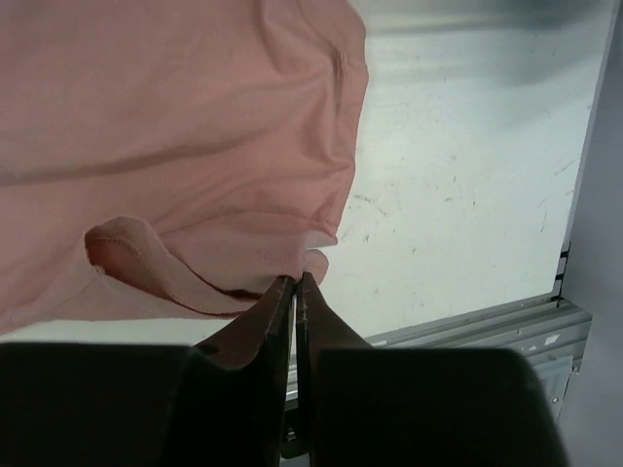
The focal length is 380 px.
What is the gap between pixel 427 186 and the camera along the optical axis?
0.330 metres

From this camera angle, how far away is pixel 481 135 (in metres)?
0.327

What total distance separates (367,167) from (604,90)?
0.794ft

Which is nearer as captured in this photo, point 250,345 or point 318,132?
point 250,345

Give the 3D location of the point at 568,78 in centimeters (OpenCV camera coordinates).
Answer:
(22.6, -14.2, 33.2)

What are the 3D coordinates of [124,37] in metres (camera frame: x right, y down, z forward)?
(-0.114, -0.123, 0.229)

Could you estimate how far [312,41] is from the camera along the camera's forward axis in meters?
0.256

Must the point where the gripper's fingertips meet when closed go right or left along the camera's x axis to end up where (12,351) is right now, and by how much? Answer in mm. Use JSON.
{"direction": "left", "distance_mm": 21}

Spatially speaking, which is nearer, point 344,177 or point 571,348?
point 344,177

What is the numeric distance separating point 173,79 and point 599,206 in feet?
1.428

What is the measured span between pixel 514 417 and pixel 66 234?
284mm

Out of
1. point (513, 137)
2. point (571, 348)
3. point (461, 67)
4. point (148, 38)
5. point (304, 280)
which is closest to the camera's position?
point (304, 280)

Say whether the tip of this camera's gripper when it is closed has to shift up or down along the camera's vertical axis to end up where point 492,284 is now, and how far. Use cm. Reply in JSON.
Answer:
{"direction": "down", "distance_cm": 3.1}

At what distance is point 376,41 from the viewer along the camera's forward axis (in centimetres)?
27.4

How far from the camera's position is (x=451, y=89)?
0.303 meters

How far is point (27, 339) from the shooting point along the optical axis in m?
0.275

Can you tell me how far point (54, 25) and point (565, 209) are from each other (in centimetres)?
45.1

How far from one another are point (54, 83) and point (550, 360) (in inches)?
22.63

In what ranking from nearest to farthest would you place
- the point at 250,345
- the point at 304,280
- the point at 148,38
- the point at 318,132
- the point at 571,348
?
the point at 250,345, the point at 304,280, the point at 148,38, the point at 318,132, the point at 571,348

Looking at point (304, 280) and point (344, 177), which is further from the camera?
point (344, 177)

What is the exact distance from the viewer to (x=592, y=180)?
398 mm

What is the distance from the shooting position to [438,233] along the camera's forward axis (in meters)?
0.352

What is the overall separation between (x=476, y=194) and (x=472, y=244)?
51 mm

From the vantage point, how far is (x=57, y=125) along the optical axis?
0.761 ft

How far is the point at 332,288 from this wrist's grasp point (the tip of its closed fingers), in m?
0.195

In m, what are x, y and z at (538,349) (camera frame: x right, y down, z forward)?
(0.277, 0.135, 0.461)

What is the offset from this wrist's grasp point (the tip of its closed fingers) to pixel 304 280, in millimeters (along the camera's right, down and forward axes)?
(4, -2, -13)
